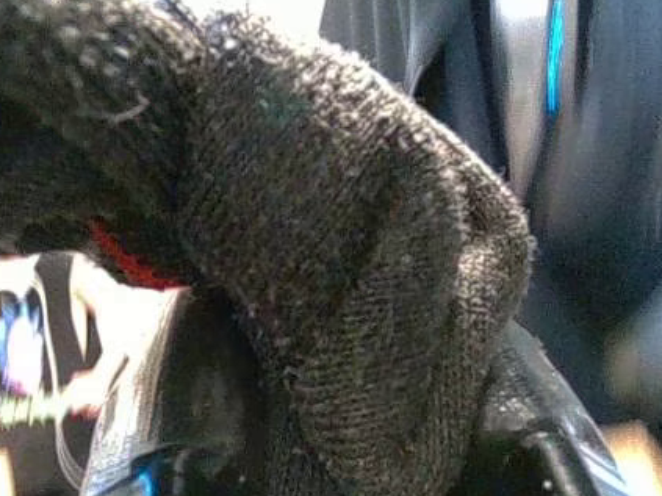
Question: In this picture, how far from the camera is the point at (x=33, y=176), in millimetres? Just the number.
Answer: 59

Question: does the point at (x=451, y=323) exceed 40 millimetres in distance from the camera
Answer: Yep.

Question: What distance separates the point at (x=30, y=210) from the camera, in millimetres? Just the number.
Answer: 61

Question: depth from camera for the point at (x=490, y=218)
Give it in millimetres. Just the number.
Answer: 64

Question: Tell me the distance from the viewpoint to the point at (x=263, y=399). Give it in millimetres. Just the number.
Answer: 63

